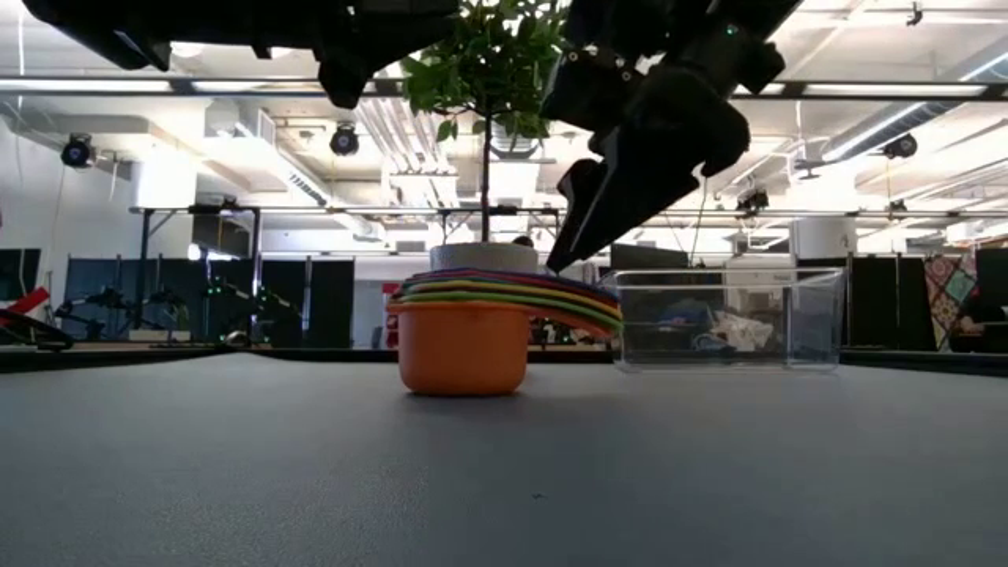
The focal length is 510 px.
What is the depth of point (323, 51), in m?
0.371
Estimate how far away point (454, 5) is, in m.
0.367
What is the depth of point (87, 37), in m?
0.348
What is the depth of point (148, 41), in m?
0.334
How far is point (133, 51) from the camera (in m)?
0.371
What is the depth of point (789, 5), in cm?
37.6
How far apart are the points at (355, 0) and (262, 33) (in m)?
0.077
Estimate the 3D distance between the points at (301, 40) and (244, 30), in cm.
3.6
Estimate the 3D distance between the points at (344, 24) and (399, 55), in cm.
4.4
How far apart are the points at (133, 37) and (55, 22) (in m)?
0.057
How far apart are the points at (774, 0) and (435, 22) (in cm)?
24.7
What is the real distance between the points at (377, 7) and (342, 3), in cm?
3.7
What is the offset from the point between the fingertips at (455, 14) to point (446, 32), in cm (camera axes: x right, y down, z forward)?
-0.8, 0.9, 0.8
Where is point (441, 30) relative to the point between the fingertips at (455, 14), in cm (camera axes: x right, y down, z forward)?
-1.1, 0.8, 0.7
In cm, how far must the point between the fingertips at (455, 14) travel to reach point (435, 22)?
1.8
